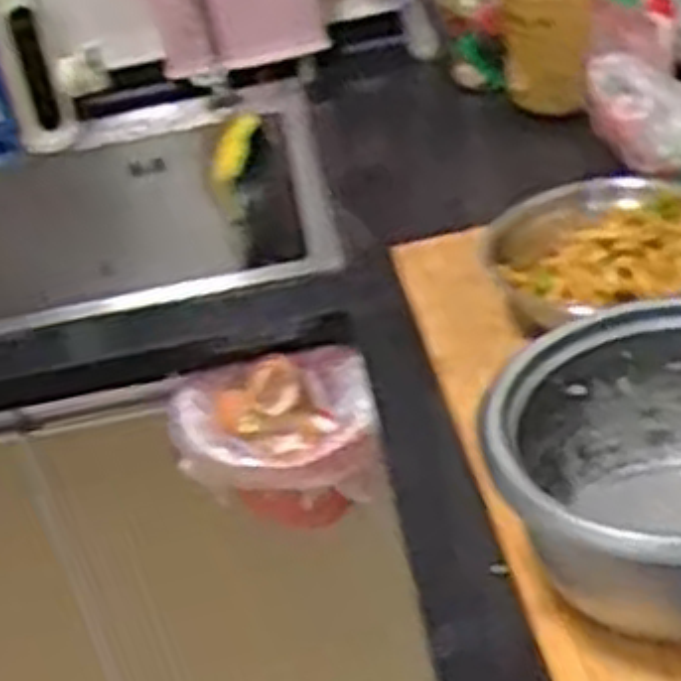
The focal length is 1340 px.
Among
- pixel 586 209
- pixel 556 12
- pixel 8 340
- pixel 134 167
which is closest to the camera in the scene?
pixel 586 209

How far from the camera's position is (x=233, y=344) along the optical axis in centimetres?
114.2

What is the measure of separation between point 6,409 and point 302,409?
26.4cm

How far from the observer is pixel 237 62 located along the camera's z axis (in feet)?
4.706

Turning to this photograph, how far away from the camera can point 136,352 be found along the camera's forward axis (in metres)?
1.162

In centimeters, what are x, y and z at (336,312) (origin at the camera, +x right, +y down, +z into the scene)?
(-0.3, -2.3, 111.0)

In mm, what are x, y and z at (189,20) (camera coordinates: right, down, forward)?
(-162, -341, 1456)

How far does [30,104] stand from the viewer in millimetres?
1443

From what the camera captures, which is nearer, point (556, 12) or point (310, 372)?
point (310, 372)

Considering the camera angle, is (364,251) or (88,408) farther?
(364,251)

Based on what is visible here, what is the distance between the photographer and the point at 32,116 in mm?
1451

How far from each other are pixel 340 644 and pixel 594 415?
2.320 feet

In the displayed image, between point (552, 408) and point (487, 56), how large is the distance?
610 mm

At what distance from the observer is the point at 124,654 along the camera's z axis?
4.922ft

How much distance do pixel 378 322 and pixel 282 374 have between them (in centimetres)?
9.2

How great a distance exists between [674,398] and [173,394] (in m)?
0.469

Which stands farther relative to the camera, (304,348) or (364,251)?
(364,251)

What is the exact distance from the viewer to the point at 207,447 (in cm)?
110.4

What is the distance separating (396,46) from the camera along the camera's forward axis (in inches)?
57.84

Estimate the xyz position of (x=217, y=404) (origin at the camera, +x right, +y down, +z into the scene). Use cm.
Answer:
(-10.5, 5.4, 113.5)

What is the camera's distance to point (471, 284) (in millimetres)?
1066

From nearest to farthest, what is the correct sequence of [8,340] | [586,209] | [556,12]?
[586,209], [8,340], [556,12]

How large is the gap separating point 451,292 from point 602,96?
0.810 feet
